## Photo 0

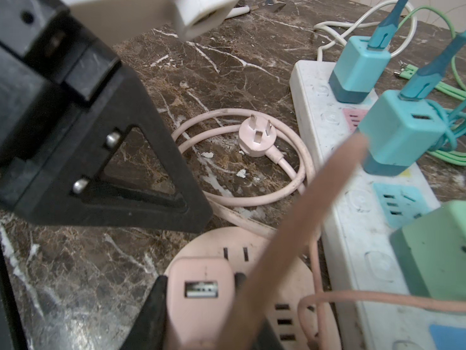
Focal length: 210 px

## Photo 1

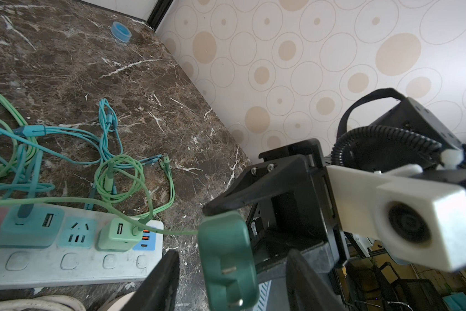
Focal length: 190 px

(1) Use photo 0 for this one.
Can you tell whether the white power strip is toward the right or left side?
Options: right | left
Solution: right
